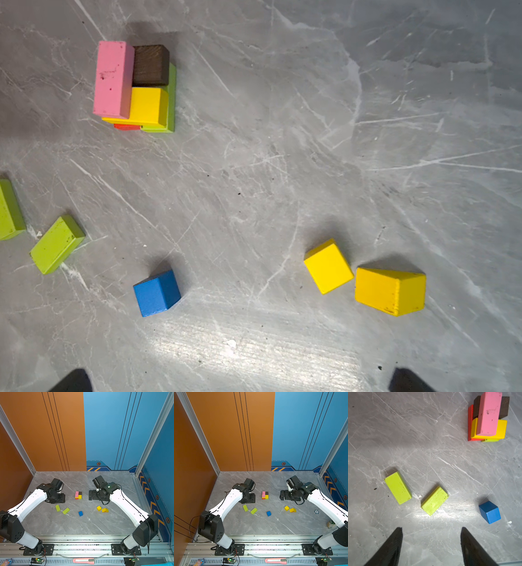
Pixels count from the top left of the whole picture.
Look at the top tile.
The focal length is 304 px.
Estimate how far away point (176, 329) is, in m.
0.315
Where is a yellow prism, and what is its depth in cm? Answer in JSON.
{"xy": [390, 290], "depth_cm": 24.0}
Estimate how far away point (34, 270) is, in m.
0.356
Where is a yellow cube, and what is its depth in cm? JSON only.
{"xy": [329, 266], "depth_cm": 24.6}
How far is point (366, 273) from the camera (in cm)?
25.9
